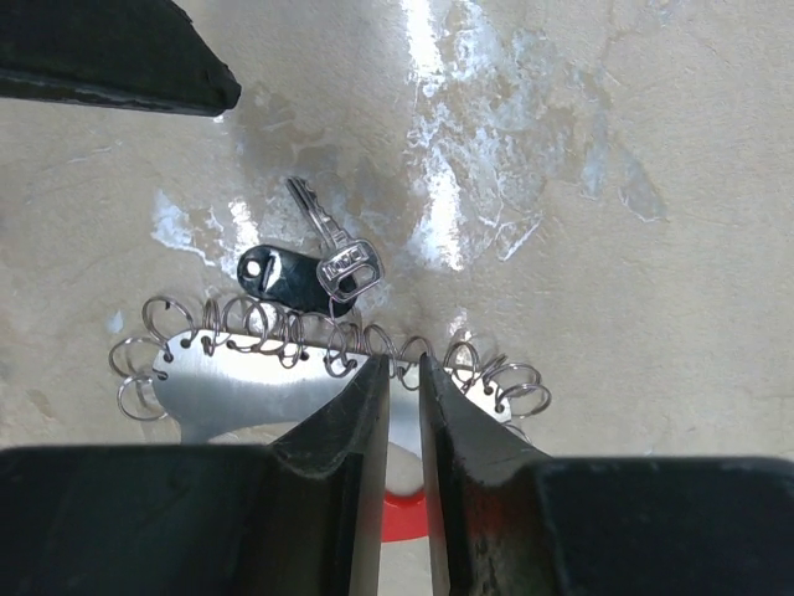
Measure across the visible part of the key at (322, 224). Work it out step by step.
Actual span ≈ 5.2 cm
Edge pixels: (294, 178), (363, 291)
Apparent span = √((363 − 294)² + (291 − 178)²) = 132 px
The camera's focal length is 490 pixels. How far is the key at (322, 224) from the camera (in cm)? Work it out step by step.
Distance from the camera = focal length × actual span / apparent span = 490 × 5.2 / 132 = 19.3 cm
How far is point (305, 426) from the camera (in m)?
0.09
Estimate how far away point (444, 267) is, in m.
0.20
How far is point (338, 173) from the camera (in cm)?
19.1
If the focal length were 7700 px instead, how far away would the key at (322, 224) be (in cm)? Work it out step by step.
Distance from the camera = focal length × actual span / apparent span = 7700 × 5.2 / 132 = 303.3 cm
